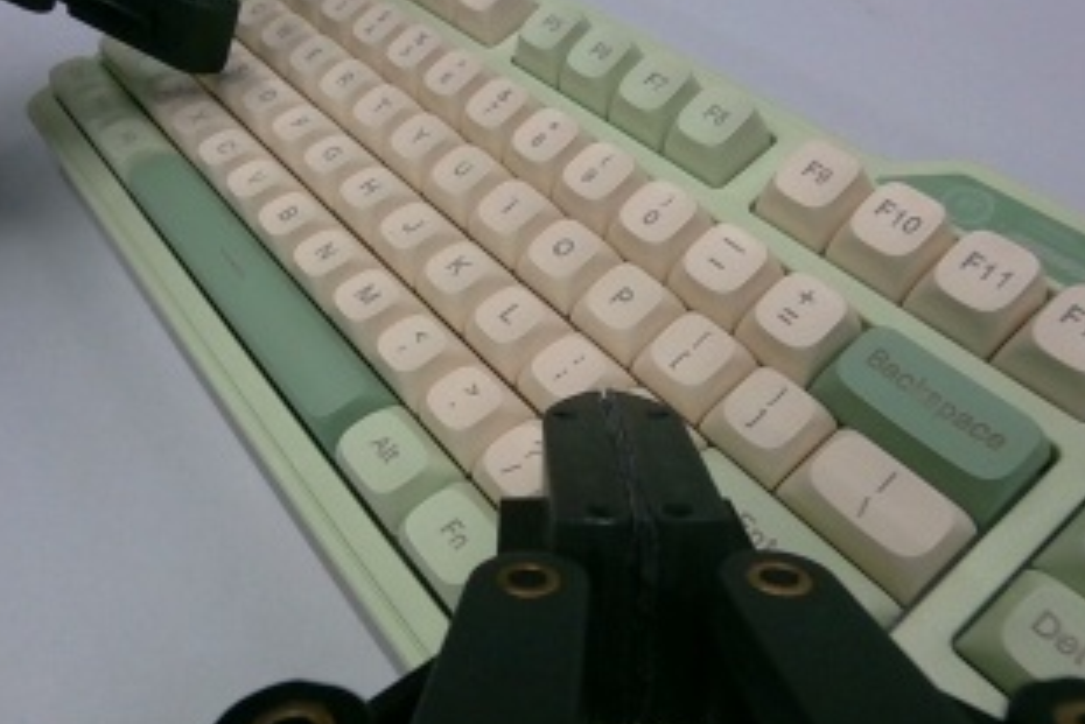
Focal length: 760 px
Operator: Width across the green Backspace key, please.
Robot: 1.7 cm
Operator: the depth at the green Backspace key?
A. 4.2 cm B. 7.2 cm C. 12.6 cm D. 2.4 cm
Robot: C. 12.6 cm
